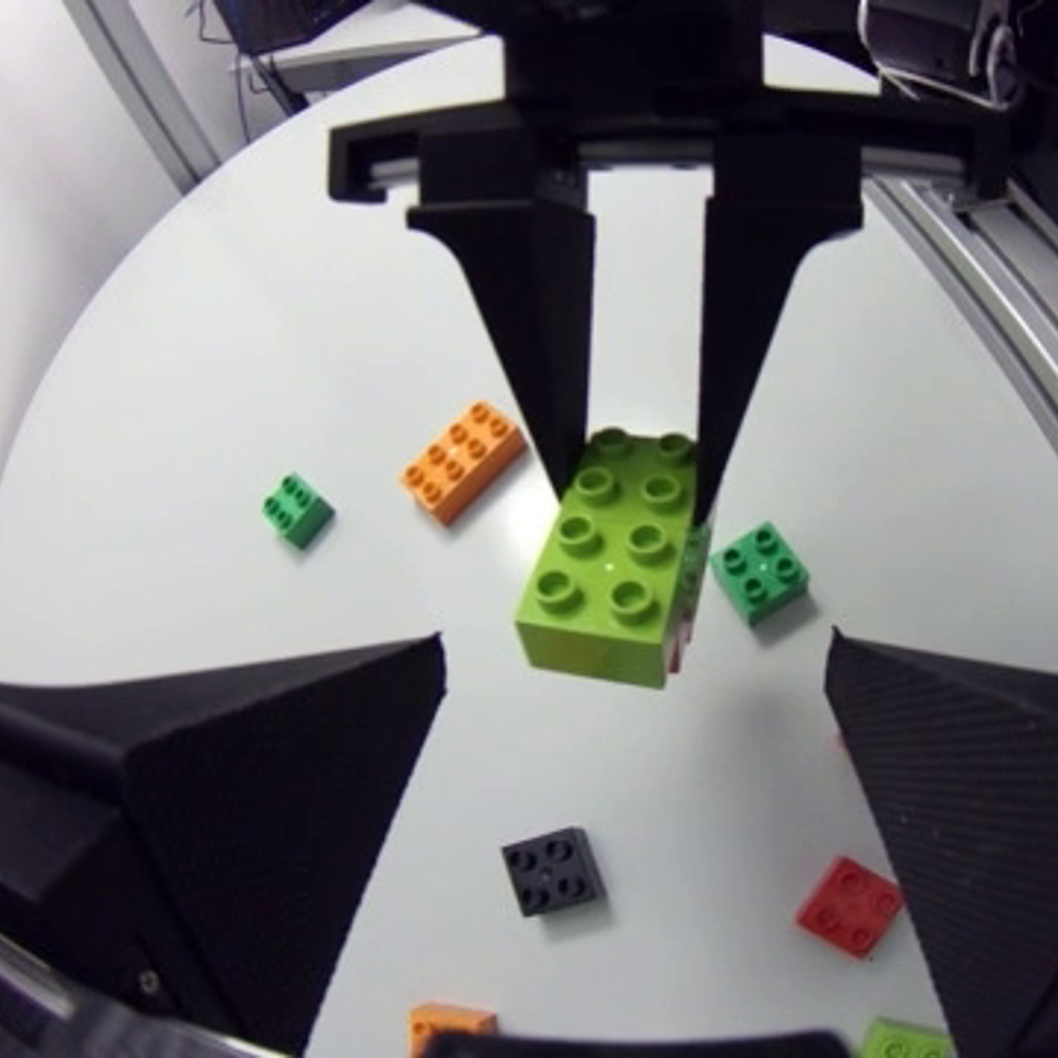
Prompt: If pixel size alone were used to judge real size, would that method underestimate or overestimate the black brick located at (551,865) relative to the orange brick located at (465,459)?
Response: Overestimate

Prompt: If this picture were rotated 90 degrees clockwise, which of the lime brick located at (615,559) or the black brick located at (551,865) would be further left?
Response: The black brick

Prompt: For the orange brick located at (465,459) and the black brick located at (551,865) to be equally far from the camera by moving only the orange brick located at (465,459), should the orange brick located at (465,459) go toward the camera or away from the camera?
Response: Toward the camera

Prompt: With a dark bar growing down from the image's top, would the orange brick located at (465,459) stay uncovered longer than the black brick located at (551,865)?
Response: No

